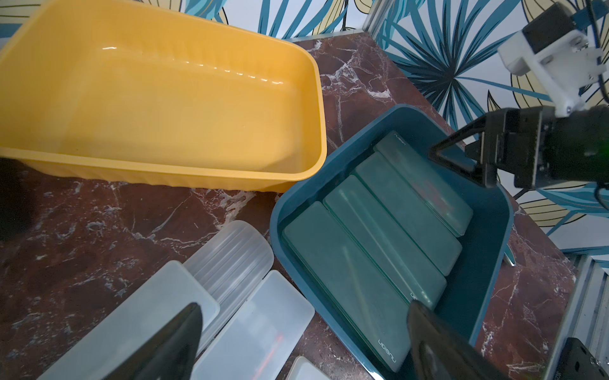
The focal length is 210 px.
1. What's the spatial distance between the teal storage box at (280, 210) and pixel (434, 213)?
266 mm
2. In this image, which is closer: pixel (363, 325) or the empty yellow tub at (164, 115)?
Pixel (363, 325)
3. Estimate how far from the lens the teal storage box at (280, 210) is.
238 mm
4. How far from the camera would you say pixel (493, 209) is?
353 mm
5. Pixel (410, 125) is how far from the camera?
399 mm
